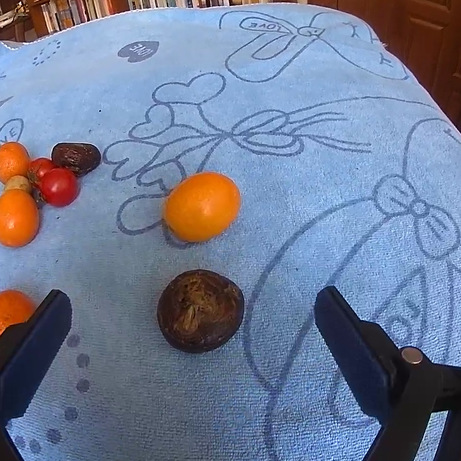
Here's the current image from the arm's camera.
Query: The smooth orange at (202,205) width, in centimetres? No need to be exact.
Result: About 4cm.
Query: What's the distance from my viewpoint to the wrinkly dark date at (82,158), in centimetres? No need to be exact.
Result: I'd say 22cm.
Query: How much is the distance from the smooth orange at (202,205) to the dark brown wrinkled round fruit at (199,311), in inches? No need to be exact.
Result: ~2in
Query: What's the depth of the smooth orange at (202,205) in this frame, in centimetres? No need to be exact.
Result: Close to 16cm.
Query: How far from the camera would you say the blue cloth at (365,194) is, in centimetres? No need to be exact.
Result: About 19cm.
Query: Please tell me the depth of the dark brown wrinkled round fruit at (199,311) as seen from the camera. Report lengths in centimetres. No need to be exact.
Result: Depth: 13cm.
